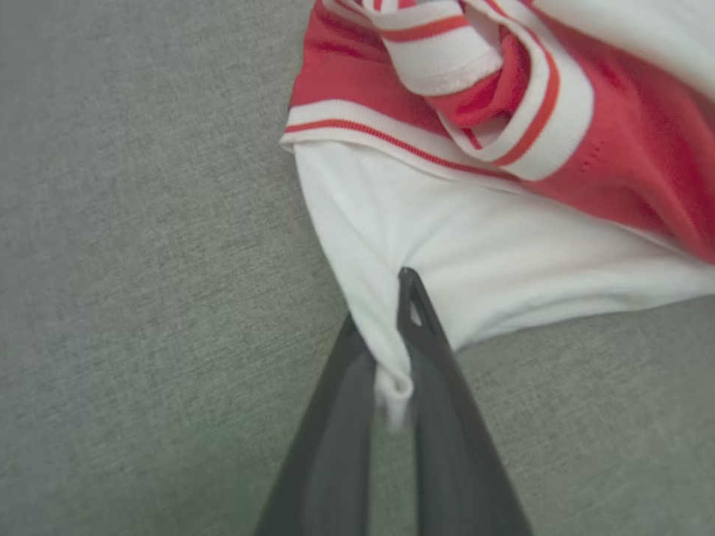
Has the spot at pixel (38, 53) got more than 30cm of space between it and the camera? no
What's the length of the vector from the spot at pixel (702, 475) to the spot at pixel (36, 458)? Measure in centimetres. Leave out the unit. 20.9
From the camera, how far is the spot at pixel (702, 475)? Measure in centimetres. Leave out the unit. 10.7
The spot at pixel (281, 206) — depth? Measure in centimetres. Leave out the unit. 12.9
